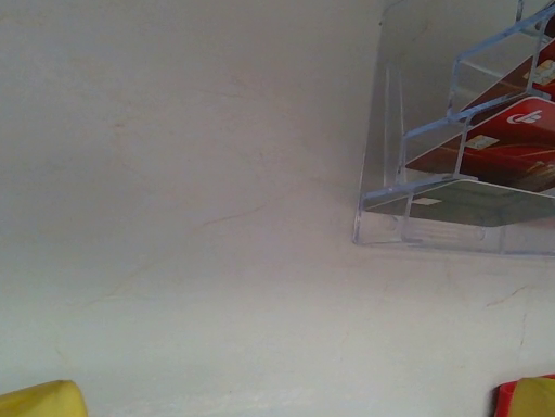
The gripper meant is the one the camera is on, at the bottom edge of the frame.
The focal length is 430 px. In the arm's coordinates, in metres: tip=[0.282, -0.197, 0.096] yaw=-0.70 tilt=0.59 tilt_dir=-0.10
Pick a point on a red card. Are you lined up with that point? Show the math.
Red card: pixel (540, 144)
Spot straight below the gripper: (195, 312)
Offset right in the picture ~ 0.112 m
Offset up in the picture ~ 0.061 m
Picture right, in the arm's axes = (cos(yaw), sin(yaw)) = (cos(-0.70), sin(-0.70)) = (0.765, -0.644)
Picture up, in the arm's axes = (-sin(yaw), cos(yaw)) = (0.644, 0.765)
Move = offset right * picture right + offset up * picture up = 0.112 * (0.765, -0.644) + 0.061 * (0.644, 0.765) = (0.125, -0.025) m
Target = tip + move = (0.282, -0.197) + (0.125, -0.025) = (0.407, -0.222) m
Distance to move = sqrt(0.125**2 + (-0.025)**2) = 0.127 m
Lined up (within 0.02 m)? 0.127 >= 0.02, so no
